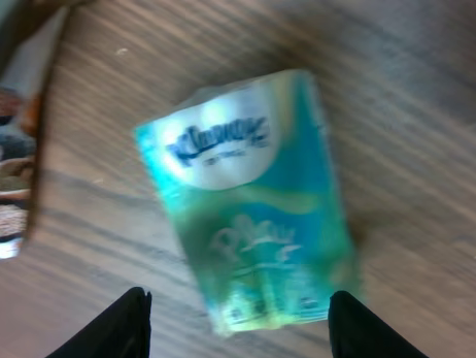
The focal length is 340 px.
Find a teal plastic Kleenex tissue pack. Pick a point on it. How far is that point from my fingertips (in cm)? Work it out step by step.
Where the fingertips would meet: pixel (247, 307), depth ≈ 9.5 cm
Teal plastic Kleenex tissue pack: pixel (236, 155), depth ≈ 9.3 cm
Forward = object depth − fingertip depth = 9.3 − 9.5 = -0.2 cm
Right of the fingertips ≈ -0.3 cm
Down from the fingertips ≈ -4.3 cm
Total distance = √(forward² + right² + down²) = √((-0.2)² + (-0.3)² + (-4.3)²) = 4.3 cm
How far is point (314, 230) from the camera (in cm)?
9.5
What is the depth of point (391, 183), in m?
0.112
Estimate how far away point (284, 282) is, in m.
0.102
